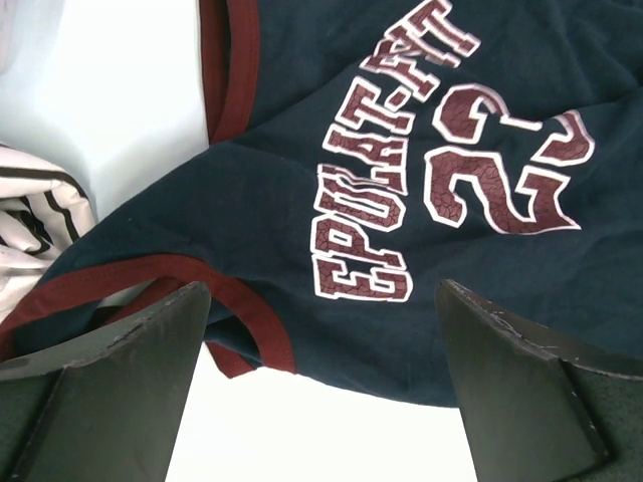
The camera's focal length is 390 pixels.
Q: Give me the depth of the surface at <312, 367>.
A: I'd say 22.2 centimeters.
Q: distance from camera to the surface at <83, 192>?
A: 22.0 centimeters, roughly.
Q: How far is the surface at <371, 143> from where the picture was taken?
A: Approximately 25.6 centimeters.
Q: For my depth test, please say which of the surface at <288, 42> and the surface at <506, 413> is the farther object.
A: The surface at <288, 42> is farther.
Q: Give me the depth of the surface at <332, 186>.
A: It's 23.3 centimeters away.
